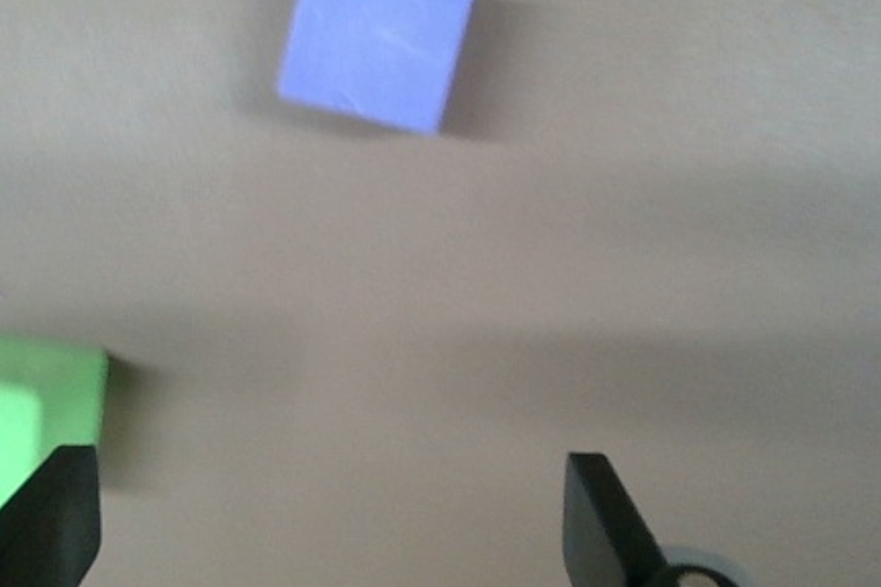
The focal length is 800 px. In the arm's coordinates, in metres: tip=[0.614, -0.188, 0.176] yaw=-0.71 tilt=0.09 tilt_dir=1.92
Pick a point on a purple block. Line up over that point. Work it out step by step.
Purple block: pixel (383, 11)
Going straight down, the gripper lands at: (393, 318)
Gap right in the image ≈ 0.001 m
Gap up in the image ≈ 0.121 m
Image right, in the arm's axes = (cos(yaw), sin(yaw)) = (cos(-0.71), sin(-0.71)) = (0.758, -0.652)
Image up, in the arm's axes = (-sin(yaw), cos(yaw)) = (0.652, 0.758)
Move = gap right × image right + gap up × image up = 0.001 × (0.758, -0.652) + 0.121 × (0.652, 0.758) = (0.080, 0.091) m
Goal = tip + move = (0.614, -0.188) + (0.080, 0.091) = (0.694, -0.097) m
Length of the move = √(0.080² + 0.091²) = 0.121 m
Already lined up (within 0.02 m)? 0.121 ≥ 0.02, so no
